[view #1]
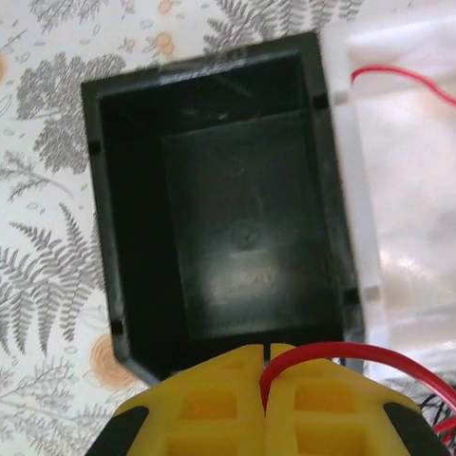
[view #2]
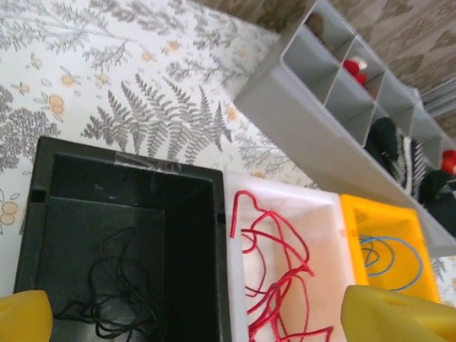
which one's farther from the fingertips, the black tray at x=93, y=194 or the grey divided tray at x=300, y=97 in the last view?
The grey divided tray.
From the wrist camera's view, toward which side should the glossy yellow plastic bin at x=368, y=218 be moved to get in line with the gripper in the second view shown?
Left.
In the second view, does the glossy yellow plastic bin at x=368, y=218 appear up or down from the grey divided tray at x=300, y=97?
Down.
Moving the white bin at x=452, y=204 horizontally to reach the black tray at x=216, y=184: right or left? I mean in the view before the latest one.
Left.
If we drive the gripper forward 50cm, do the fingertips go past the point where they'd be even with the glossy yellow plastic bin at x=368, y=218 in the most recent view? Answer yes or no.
Yes.
